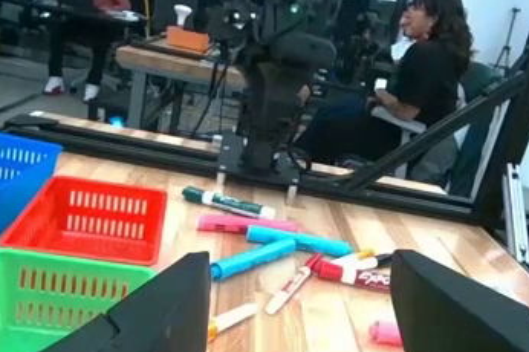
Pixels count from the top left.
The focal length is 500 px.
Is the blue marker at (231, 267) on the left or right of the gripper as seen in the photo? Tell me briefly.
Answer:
The blue marker at (231, 267)? left.
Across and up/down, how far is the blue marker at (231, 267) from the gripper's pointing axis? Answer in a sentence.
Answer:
Go 3.9 cm left and 17.6 cm down.
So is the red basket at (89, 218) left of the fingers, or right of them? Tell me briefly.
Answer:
Left.
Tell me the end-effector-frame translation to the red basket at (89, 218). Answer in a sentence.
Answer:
It's 18.4 cm left, 14.2 cm down and 36.4 cm forward.
